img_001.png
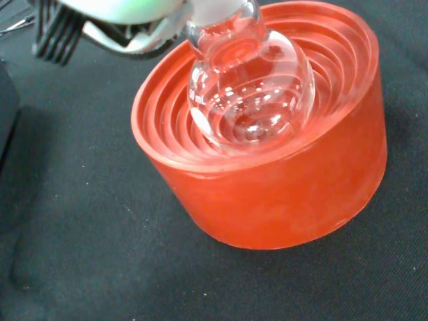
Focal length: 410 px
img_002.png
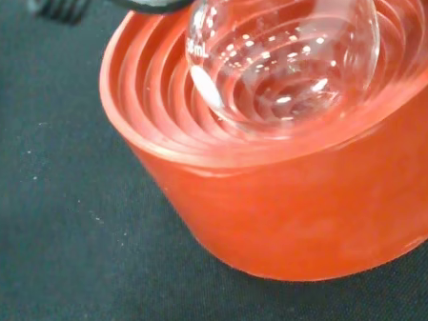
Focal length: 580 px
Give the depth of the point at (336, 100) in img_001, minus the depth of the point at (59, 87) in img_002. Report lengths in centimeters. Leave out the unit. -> -11
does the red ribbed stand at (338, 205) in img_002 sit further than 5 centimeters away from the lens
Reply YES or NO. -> YES
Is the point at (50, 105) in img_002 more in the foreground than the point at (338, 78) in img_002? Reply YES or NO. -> NO
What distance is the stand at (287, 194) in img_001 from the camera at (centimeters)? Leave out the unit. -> 13
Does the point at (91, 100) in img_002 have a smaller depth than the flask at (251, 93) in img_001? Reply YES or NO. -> NO
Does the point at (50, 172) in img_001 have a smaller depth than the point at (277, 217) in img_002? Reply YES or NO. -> NO
